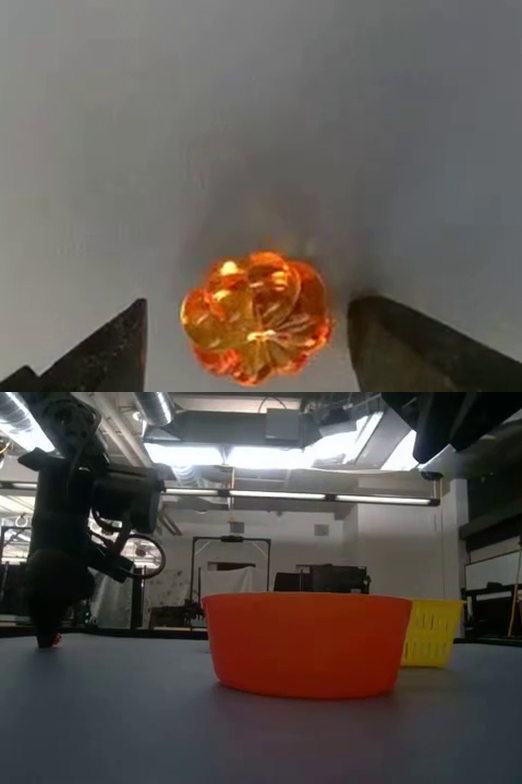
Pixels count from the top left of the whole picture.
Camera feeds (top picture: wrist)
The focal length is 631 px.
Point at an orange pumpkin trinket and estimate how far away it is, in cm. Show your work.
Location: (255, 319)
Edges: (189, 340), (327, 294)
Apparent size = sqrt((327 - 189)^2 + (340 - 294)^2) = 145 px
Actual size ≈ 2.5 cm
Depth = focal length * actual size / apparent size = 631 * 2.5 / 145 = 10.9 cm
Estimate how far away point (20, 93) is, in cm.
11.0
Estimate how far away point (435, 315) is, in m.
0.107
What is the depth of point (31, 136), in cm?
11.3
